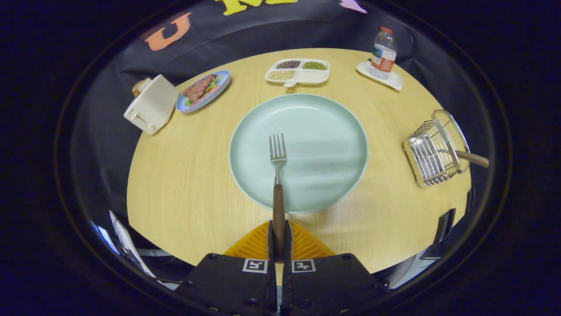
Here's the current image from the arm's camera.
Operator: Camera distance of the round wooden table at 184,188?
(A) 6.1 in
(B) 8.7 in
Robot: (B)
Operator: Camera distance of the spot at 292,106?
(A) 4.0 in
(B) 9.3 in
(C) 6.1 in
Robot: (B)
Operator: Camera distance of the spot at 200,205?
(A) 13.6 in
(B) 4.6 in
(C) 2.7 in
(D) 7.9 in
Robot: (D)
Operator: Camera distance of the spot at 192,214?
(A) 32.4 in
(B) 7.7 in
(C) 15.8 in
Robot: (B)
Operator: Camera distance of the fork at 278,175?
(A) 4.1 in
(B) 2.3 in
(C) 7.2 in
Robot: (C)
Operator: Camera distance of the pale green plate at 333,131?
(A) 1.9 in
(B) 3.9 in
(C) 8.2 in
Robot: (C)
